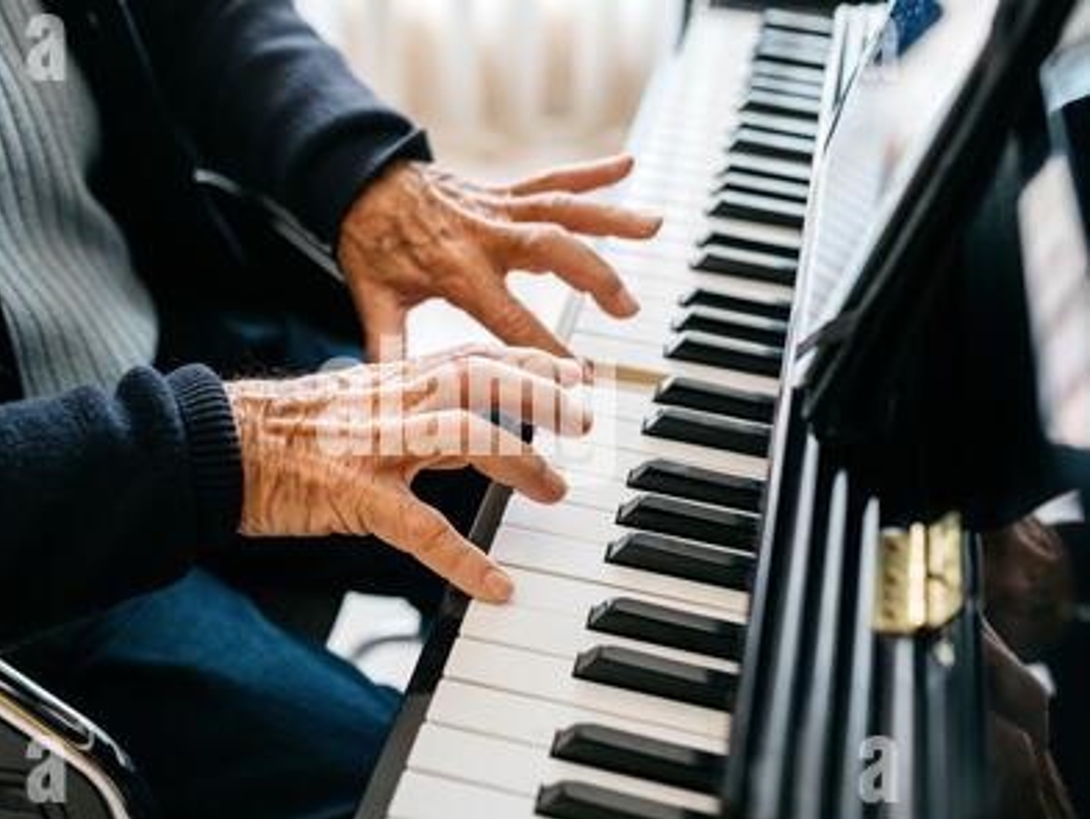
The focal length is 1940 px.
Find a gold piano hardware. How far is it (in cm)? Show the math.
Location: (919, 578)
Edges: (900, 634), (952, 514)
Apparent size = √((952 − 900)² + (634 − 514)²) = 131 px
Actual size ≈ 6.0 cm
Depth = focal length × actual size ÷ apparent size = 1940 × 6.0 ÷ 131 = 88.9 cm
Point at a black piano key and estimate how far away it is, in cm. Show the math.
Location: (639, 756)
Edges: (553, 739), (722, 775)
Apparent size = √((722 − 553)² + (775 − 739)²) = 173 px
Actual size ≈ 8.0 cm
Depth = focal length × actual size ÷ apparent size = 1940 × 8.0 ÷ 173 = 89.7 cm
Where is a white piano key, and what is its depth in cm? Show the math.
Location: (528, 770)
Edges: (414, 748), (719, 806)
Apparent size = √((719 − 414)² + (806 − 748)²) = 310 px
Actual size ≈ 14.5 cm
Depth = focal length × actual size ÷ apparent size = 1940 × 14.5 ÷ 310 = 90.7 cm
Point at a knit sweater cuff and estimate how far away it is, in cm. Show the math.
Location: (212, 453)
Edges: (198, 367), (226, 542)
Apparent size = √((226 − 198)² + (542 − 367)²) = 177 px
Actual size ≈ 8.5 cm
Depth = focal length × actual size ÷ apparent size = 1940 × 8.5 ÷ 177 = 93.2 cm
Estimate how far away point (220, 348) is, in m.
1.29
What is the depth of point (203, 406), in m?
0.94
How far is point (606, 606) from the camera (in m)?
0.97
